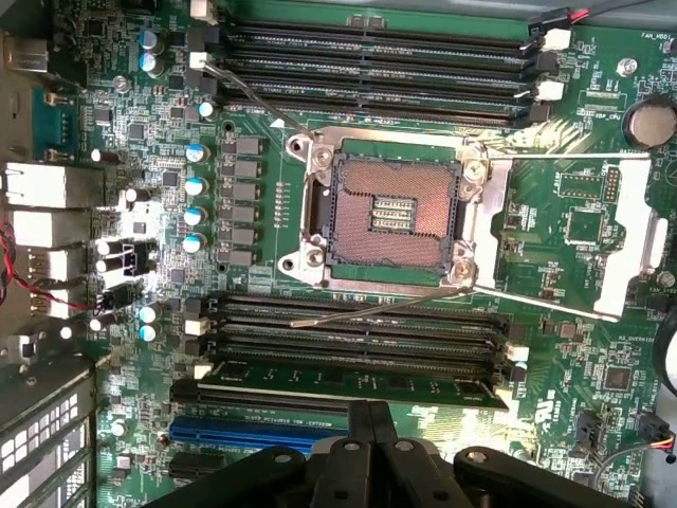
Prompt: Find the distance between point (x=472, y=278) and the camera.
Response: 0.197 metres

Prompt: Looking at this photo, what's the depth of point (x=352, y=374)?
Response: 0.200 metres

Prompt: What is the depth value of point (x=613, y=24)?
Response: 0.182 metres

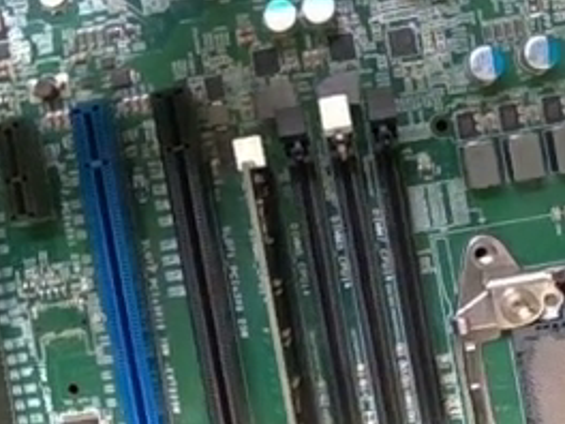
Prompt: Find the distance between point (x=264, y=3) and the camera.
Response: 0.207 metres

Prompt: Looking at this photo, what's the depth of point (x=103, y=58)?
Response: 0.210 metres

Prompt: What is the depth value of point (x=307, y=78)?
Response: 0.207 metres

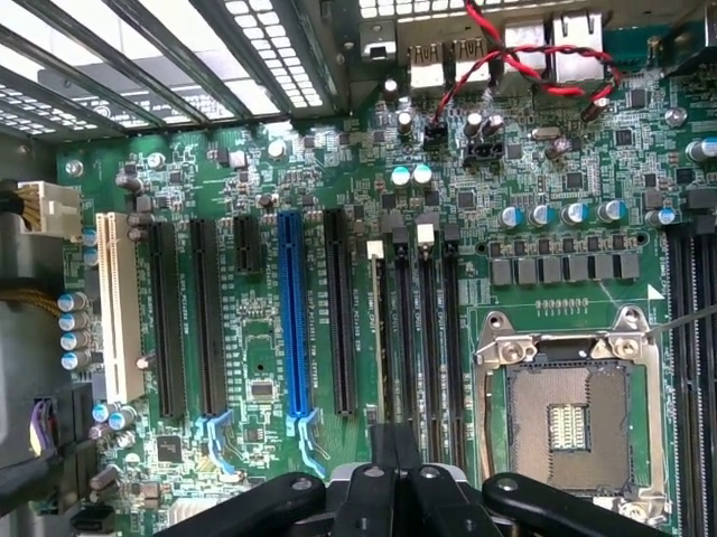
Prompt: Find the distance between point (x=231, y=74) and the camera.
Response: 0.156 metres

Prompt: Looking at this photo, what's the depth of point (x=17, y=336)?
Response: 0.193 metres

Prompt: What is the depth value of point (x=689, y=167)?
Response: 0.183 metres

